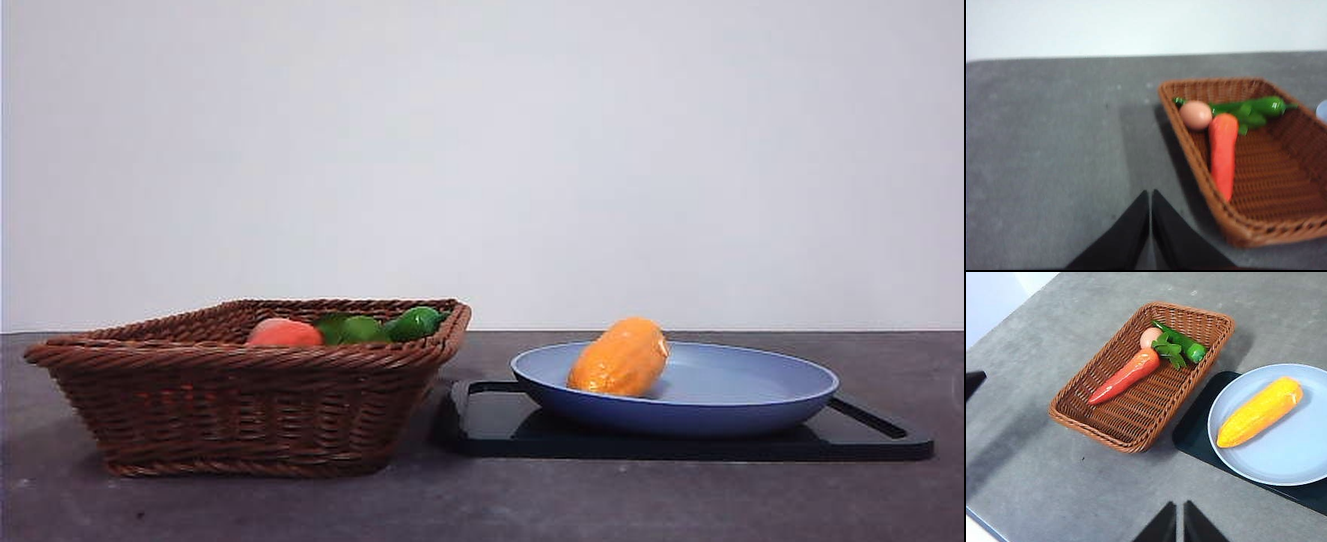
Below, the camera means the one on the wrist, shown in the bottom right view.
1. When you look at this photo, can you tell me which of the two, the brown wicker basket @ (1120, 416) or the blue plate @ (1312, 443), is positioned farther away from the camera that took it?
the brown wicker basket
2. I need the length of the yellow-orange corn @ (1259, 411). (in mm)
135 mm
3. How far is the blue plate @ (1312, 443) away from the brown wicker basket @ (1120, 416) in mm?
288 mm
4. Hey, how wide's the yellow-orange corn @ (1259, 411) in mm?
44 mm
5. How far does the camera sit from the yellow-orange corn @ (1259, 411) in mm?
461 mm
